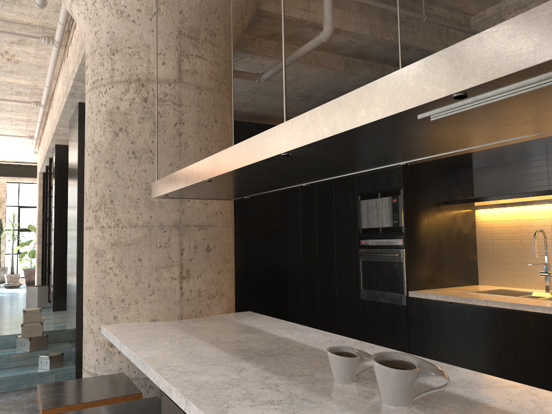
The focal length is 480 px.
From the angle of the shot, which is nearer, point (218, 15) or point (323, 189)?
point (218, 15)

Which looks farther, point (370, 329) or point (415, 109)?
point (370, 329)

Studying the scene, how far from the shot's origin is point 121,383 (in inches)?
100

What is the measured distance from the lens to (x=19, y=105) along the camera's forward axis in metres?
7.54

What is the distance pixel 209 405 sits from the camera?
4.69 ft

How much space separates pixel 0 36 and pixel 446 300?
518cm

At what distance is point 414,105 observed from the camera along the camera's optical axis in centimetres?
97

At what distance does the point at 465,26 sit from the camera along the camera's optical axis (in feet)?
16.6

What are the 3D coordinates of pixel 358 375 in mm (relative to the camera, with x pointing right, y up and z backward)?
(286, -584, -1651)

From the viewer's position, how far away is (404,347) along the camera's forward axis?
14.7ft

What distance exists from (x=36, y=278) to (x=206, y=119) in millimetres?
8439

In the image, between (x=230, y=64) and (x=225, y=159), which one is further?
(x=230, y=64)

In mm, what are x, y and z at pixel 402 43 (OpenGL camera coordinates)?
(1225, 1579, -4613)

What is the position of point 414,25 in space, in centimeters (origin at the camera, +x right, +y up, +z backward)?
(136, 179, -470)

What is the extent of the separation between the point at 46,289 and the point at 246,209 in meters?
3.88

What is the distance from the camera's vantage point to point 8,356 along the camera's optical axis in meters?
5.07

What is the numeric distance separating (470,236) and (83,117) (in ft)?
14.3

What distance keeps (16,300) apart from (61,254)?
2.34 metres

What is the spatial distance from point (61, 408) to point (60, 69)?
4.82 metres

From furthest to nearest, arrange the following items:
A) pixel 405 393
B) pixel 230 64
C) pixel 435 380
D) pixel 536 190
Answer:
pixel 536 190
pixel 230 64
pixel 435 380
pixel 405 393

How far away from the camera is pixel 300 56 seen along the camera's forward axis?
12.7 feet

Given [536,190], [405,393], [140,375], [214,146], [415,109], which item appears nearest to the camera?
[415,109]

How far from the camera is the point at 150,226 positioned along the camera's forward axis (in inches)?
120
